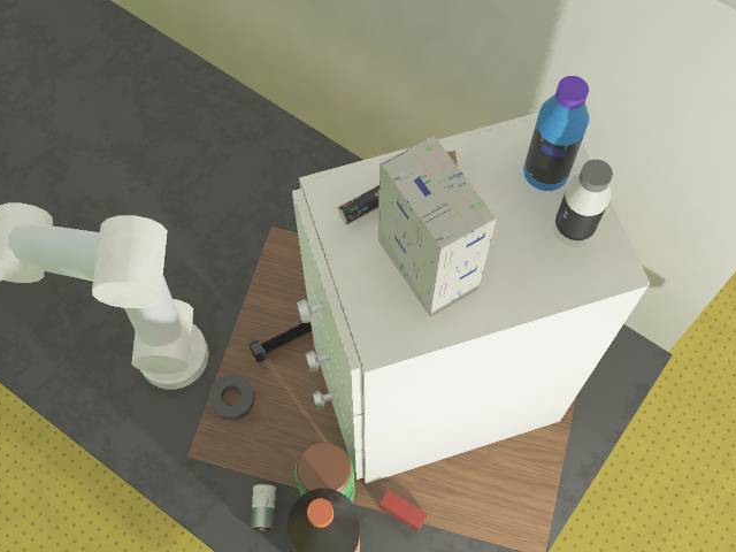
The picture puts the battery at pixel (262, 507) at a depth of 1.38 metres.
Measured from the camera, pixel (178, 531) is 2.32 metres away.
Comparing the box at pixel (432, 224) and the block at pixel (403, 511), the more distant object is the block.
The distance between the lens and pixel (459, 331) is 0.98 metres.
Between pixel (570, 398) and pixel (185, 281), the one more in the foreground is pixel (570, 398).
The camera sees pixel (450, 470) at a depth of 1.44 metres.
